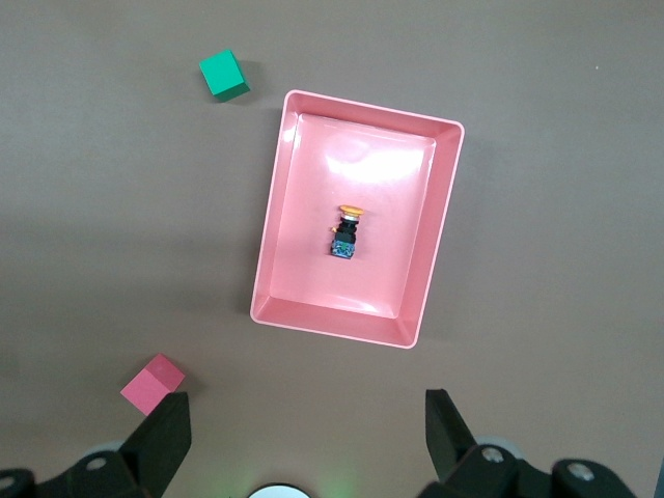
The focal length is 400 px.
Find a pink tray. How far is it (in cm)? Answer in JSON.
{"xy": [386, 161], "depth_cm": 63.2}
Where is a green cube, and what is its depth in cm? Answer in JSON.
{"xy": [222, 72], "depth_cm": 56.7}
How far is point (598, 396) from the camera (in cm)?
69.7
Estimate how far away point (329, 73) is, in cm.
61.3
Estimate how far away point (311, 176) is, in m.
0.637
